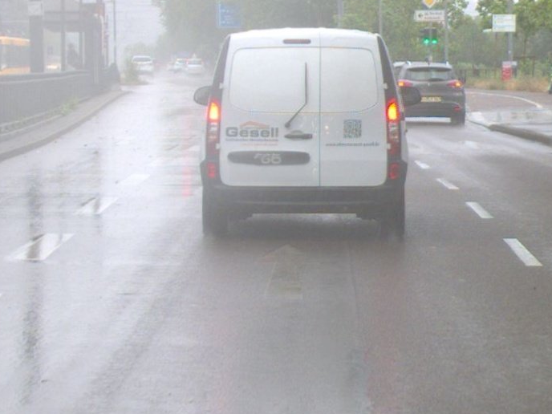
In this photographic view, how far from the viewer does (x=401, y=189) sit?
73.3ft

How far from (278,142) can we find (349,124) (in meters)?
0.60

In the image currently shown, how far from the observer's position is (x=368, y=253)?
73.6 feet

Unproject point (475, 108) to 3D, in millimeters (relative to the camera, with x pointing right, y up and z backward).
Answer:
(4605, 2245, -63304)

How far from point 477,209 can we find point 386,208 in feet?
13.1

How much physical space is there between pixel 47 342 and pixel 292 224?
9.49m

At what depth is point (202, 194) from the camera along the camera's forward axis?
22269 millimetres

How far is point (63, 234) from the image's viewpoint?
21.4m

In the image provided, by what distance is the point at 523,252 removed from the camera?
66.3ft

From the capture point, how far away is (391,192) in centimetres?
2232

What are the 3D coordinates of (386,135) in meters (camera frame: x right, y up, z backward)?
(0.90, 0.58, -22.37)

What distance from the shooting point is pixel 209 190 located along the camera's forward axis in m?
22.1

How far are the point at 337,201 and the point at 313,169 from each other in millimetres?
577

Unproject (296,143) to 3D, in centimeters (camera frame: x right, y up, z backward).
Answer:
(17, 52, -2239)

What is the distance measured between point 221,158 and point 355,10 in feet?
5.43

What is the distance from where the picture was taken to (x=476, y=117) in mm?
63038

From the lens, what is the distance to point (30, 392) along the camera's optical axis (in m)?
11.1

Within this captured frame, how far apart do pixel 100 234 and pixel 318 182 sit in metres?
2.02
